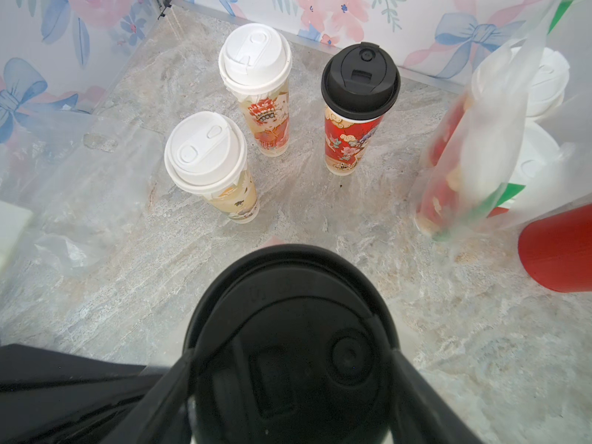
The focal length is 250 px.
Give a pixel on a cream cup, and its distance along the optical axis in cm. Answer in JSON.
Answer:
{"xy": [265, 115], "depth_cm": 34.4}

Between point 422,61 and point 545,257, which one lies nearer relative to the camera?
point 545,257

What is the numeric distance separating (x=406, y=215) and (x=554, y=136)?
0.20 metres

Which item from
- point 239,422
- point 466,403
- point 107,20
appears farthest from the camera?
point 107,20

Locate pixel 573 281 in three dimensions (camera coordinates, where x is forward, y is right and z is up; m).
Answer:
(0.330, 0.372, -0.075)

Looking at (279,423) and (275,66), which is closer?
(279,423)

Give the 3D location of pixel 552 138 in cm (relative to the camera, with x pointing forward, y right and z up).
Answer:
(24.2, 25.2, 7.6)

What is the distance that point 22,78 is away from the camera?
44.3 cm

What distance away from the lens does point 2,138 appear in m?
0.45

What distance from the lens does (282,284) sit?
9.5cm

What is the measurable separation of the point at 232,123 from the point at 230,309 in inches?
9.20

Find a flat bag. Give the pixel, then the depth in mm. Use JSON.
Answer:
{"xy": [84, 173], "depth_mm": 467}

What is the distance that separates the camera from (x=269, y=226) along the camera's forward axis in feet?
1.39

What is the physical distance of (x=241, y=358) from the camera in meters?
0.09

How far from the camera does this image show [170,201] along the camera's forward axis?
1.459ft

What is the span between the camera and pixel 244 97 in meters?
0.30

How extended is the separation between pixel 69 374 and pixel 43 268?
0.45 meters

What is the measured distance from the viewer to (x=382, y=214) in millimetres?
422

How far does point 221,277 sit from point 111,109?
22.85 inches

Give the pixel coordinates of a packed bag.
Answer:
[497,127]
